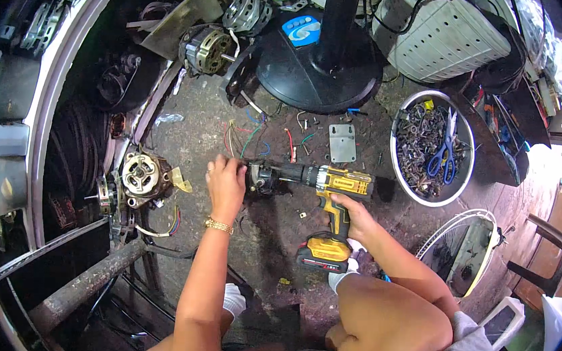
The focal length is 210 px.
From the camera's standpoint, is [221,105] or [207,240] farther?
[221,105]

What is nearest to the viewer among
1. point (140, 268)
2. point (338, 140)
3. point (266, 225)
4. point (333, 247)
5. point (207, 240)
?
point (207, 240)

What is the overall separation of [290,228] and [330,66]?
0.43 m

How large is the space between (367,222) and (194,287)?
13.26 inches

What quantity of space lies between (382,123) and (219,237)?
0.48 m

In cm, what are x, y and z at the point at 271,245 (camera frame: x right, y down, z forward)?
(-2.8, 20.2, 58.1)

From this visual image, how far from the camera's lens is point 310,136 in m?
0.52

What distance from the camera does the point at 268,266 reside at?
1.930 feet

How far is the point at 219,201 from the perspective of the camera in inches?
15.77

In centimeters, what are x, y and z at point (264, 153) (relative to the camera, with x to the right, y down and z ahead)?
(-4.1, -5.6, 52.2)

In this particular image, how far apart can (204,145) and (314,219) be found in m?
0.37

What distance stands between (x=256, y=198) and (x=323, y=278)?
1.062ft

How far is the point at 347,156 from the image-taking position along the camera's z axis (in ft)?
1.69

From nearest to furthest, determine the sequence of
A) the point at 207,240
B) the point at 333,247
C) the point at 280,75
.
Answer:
1. the point at 207,240
2. the point at 333,247
3. the point at 280,75

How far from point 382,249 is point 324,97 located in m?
0.36

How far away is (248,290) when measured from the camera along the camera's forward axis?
23.54 inches

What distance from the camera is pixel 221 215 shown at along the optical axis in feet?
1.28

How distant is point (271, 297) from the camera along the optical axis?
1.970 ft

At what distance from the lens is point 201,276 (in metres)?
0.31

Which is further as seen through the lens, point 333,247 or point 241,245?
point 241,245

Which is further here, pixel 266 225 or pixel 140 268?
pixel 140 268

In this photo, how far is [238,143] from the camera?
550 mm

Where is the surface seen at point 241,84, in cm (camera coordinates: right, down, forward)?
(-10.5, -24.5, 51.6)
